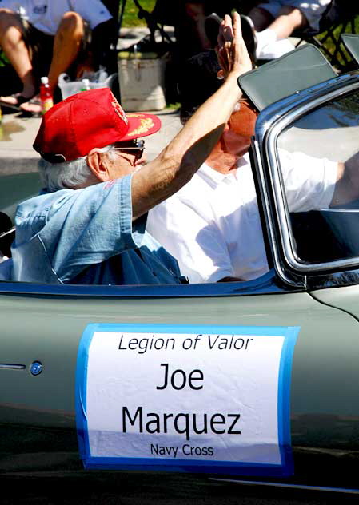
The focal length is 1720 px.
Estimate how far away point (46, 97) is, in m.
13.406
